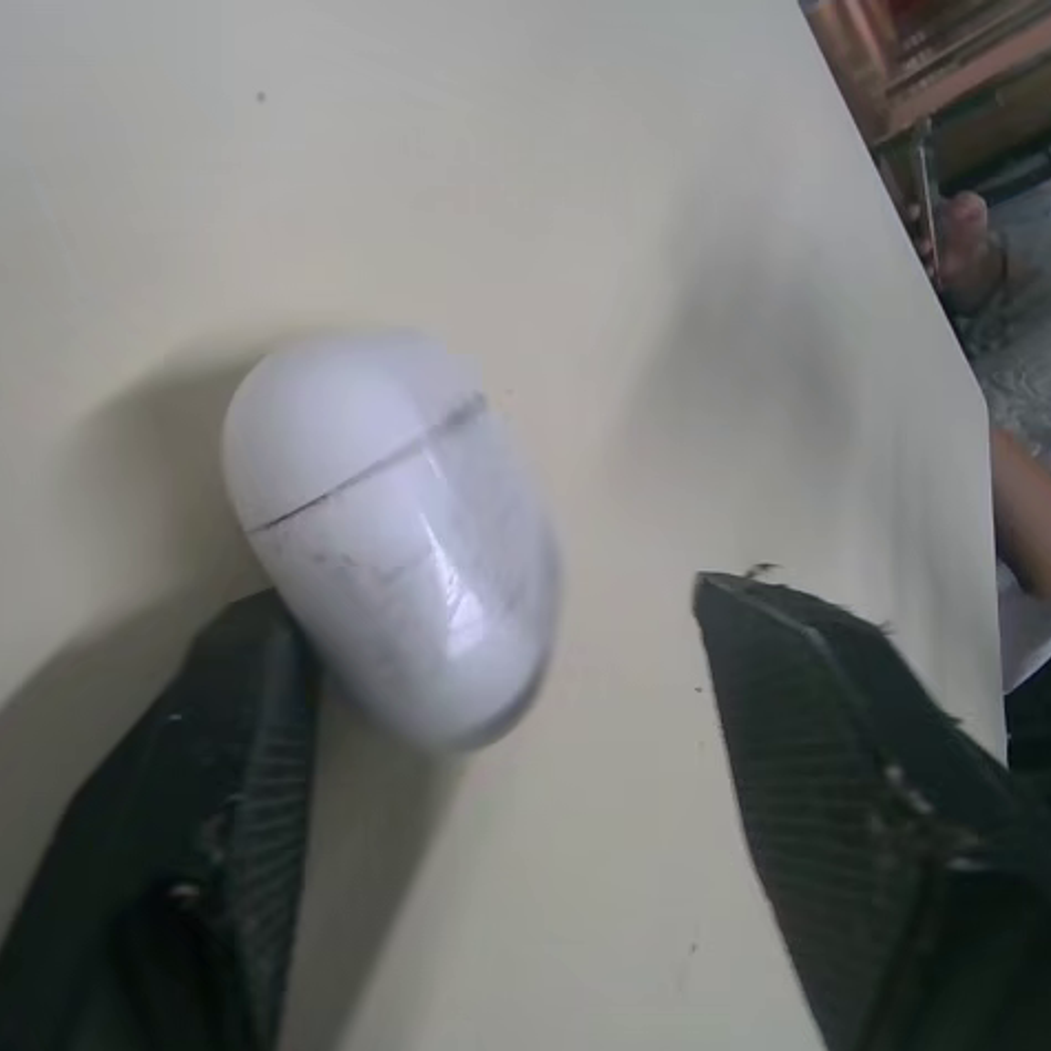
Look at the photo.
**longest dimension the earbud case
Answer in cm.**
4.3 cm

